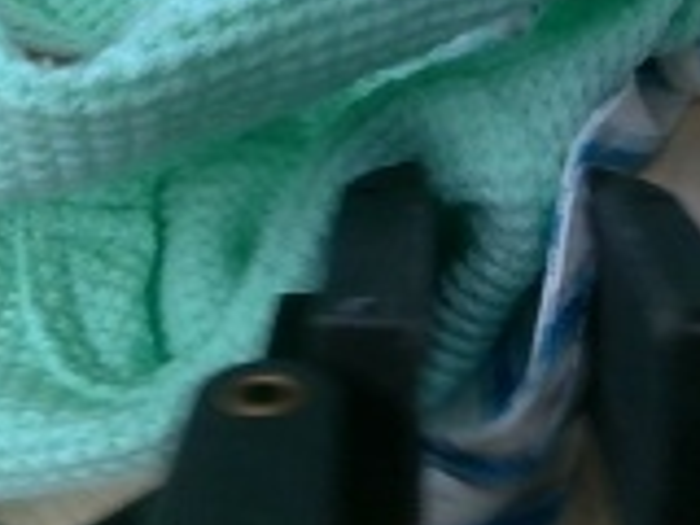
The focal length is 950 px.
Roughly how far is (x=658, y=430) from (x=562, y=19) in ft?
0.14

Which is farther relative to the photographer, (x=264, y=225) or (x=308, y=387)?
(x=264, y=225)

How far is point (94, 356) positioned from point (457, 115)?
0.04m

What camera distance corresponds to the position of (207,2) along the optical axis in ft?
0.25

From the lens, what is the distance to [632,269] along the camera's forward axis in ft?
0.25

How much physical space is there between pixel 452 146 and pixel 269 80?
0.76 inches

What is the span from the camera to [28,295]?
0.319ft

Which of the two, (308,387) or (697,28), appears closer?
(308,387)

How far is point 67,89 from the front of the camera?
3.00 inches

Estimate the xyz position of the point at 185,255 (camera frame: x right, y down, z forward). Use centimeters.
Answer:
(-1.7, -0.1, 10.0)

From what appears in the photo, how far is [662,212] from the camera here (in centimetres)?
8.5

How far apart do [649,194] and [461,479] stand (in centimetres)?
3.1

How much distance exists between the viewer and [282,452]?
63 mm

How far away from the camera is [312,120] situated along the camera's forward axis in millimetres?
97

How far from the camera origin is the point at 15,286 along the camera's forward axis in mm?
98

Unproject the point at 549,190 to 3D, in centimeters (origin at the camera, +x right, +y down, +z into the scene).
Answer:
(1.9, -0.7, 8.8)

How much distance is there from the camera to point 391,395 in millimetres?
73

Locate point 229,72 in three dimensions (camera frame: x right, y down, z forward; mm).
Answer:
(-10, -16, 79)

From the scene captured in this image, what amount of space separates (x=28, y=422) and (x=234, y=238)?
1.05 inches

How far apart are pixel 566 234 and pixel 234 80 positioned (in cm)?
3.3
